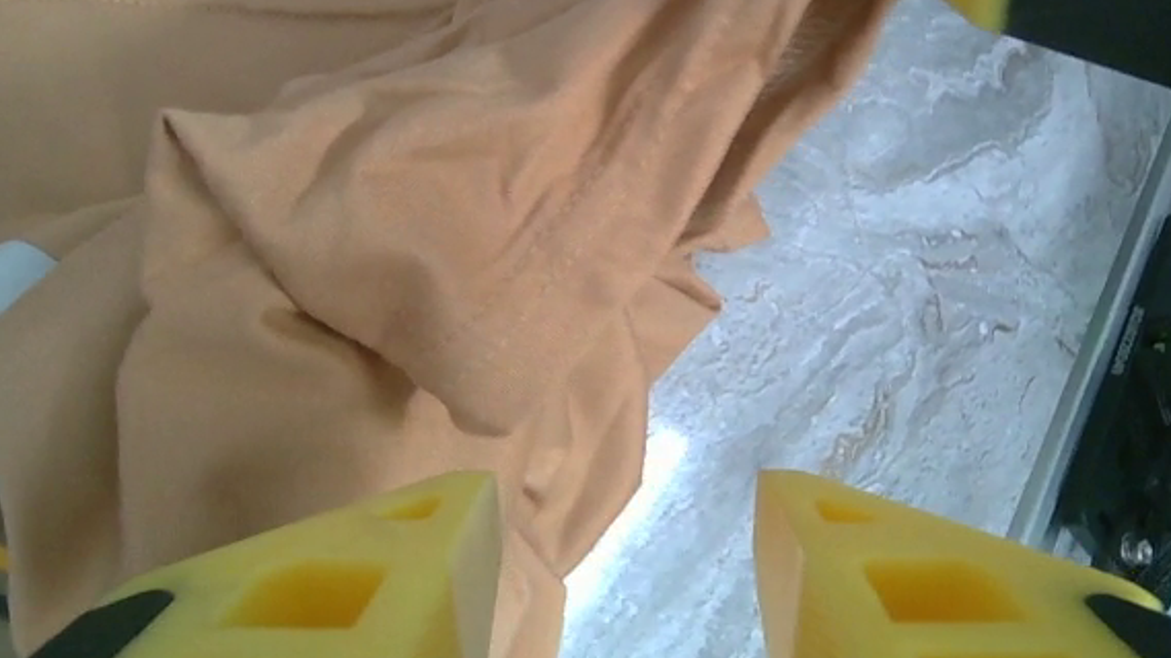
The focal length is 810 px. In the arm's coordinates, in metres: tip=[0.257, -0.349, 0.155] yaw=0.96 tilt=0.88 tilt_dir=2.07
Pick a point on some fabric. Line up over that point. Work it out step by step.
Fabric: at (373, 190)
Where the gripper would land: (380, 492)
Offset right in the picture ≈ -0.026 m
Offset up in the picture ≈ 0.046 m
Picture right, in the arm's axes = (cos(yaw), sin(yaw)) = (cos(0.96), sin(0.96)) = (0.574, 0.819)
Picture up, in the arm's axes = (-sin(yaw), cos(yaw)) = (-0.819, 0.574)
Move = offset right × picture right + offset up × picture up = -0.026 × (0.574, 0.819) + 0.046 × (-0.819, 0.574) = (-0.053, 0.005) m
Goal = tip + move = (0.257, -0.349) + (-0.053, 0.005) = (0.204, -0.344) m
Distance to move = √((-0.053)² + 0.005²) = 0.053 m
Lined up before the move (within 0.02 m)? 0.053 ≥ 0.02, so no
